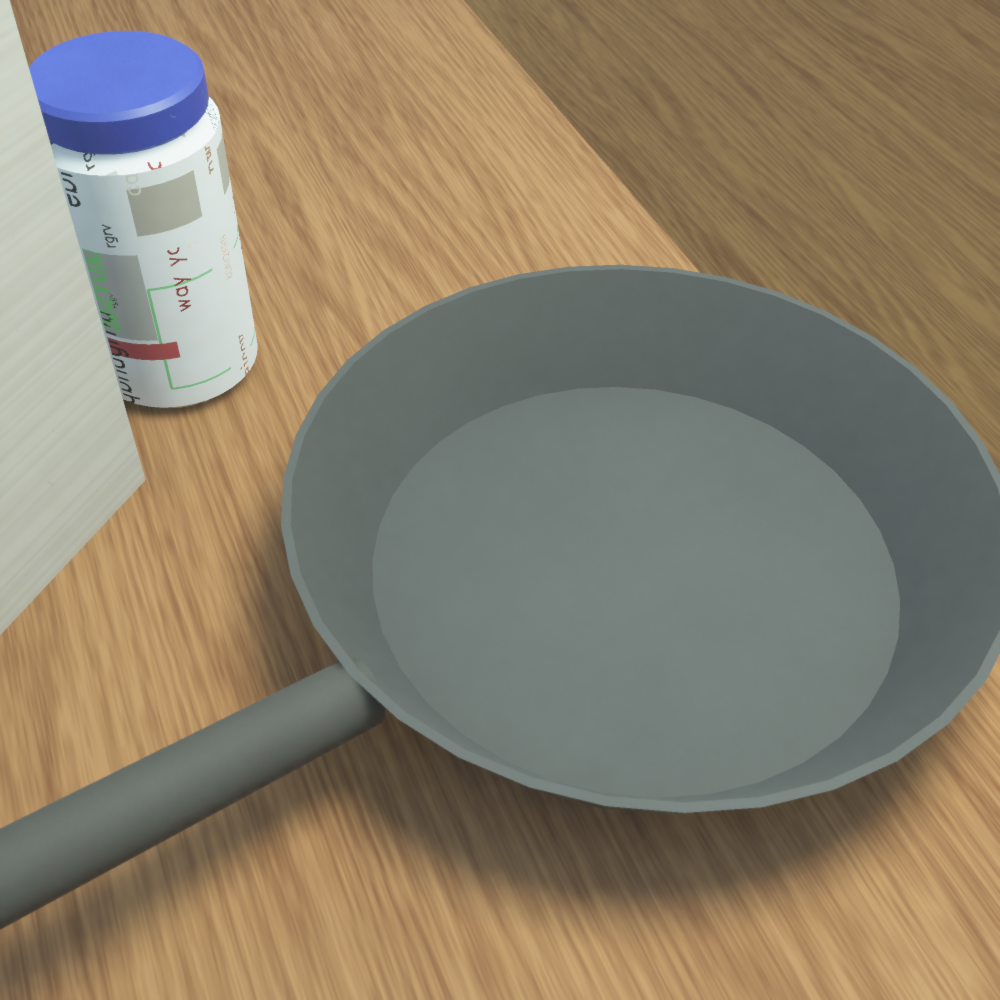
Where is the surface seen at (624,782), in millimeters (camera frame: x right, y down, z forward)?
(38, 87, 371)

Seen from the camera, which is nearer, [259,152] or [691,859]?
[691,859]

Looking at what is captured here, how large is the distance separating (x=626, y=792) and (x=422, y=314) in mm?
195

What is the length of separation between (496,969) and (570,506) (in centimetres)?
17.3

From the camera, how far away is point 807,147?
204.9cm

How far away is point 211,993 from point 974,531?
0.909 feet

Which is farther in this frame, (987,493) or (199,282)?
(199,282)

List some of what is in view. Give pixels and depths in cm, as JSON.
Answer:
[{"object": "jar", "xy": [151, 212], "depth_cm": 41.4}]

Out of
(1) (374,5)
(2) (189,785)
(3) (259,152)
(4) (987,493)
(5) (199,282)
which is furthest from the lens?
(1) (374,5)

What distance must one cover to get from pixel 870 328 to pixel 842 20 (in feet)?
3.146

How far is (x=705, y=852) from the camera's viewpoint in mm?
360

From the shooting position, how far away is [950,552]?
40.9 cm

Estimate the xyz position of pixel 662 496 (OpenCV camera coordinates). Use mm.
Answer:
(61, -1, 453)

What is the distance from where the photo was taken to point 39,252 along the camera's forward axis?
0.365 metres

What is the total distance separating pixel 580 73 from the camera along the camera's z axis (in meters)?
2.206

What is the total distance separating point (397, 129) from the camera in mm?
633

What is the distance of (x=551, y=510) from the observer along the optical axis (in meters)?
0.447

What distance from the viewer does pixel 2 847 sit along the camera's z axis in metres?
0.289
